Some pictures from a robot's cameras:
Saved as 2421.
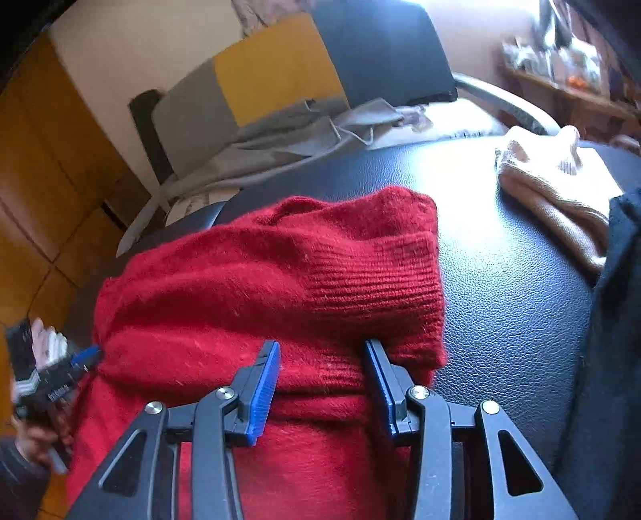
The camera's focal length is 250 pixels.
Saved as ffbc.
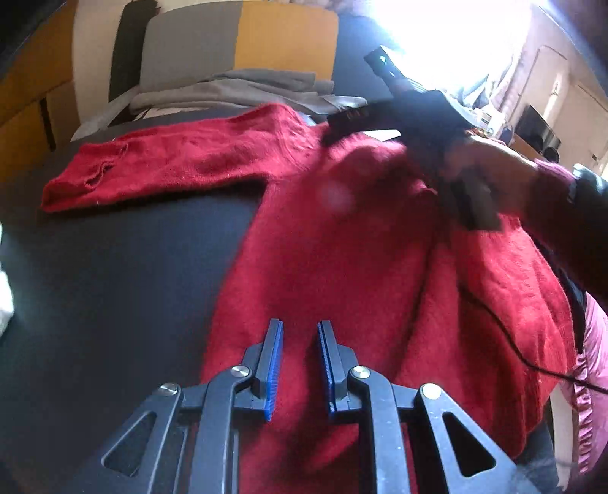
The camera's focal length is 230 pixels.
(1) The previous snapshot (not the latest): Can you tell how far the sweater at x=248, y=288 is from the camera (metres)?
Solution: Roughly 0.153 m.
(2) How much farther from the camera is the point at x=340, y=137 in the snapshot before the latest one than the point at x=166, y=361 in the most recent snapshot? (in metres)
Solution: 0.399 m.
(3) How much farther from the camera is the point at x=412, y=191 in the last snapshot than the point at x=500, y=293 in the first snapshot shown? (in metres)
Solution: 0.043 m.
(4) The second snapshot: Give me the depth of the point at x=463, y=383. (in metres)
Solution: Roughly 0.094 m.
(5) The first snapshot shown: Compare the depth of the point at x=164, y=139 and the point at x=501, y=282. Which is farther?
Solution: The point at x=164, y=139.
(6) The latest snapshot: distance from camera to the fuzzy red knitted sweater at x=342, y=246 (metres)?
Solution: Roughly 0.147 m.
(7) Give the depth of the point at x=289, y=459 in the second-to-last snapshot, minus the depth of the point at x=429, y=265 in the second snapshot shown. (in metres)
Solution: -0.031 m.
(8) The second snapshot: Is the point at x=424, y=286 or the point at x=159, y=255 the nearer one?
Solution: The point at x=424, y=286.
